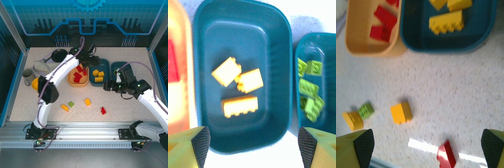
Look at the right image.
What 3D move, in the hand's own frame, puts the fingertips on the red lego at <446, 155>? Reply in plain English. 3.7 centimeters to the right, 15.1 centimeters down and 9.7 centimeters forward to reach the red lego at <446, 155>.
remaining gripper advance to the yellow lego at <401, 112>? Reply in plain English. About 16.9 centimeters along the axis.
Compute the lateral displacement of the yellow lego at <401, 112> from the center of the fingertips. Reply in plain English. 5.4 centimeters to the left, more or less.
